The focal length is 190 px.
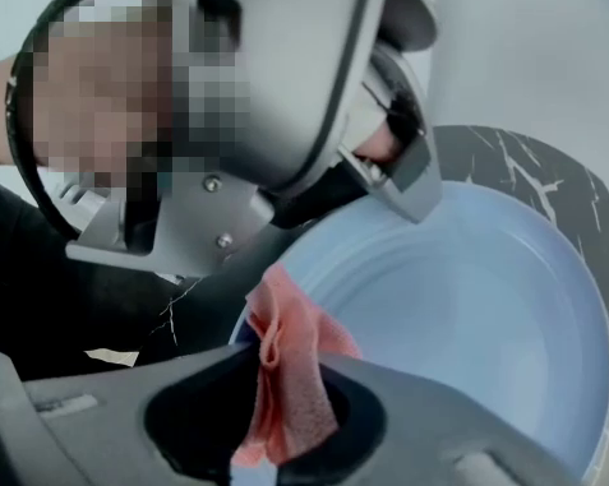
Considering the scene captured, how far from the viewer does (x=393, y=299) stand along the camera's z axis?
0.386 feet

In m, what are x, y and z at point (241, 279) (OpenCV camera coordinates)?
(-0.049, 0.030, 0.145)

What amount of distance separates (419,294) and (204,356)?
0.124m

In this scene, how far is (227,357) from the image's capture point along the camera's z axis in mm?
60

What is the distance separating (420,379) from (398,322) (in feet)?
0.225

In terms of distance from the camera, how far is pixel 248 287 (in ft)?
0.462

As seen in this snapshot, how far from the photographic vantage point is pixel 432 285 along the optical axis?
116 millimetres

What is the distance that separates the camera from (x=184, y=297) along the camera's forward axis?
0.147 meters

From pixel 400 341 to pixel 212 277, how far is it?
0.483 feet

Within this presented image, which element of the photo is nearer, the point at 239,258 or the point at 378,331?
the point at 378,331

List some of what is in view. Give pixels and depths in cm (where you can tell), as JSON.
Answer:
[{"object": "plate", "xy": [487, 299]}, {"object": "pink cloth", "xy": [294, 383], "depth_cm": 5.7}]

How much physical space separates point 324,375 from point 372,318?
67 millimetres

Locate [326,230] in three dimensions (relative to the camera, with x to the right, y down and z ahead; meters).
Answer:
(0.013, -0.008, 0.116)

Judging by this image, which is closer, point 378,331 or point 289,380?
point 289,380

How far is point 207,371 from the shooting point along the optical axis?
49mm

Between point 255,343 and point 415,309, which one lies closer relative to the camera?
point 255,343

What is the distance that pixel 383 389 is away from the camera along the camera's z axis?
0.044 m

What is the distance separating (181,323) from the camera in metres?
0.136
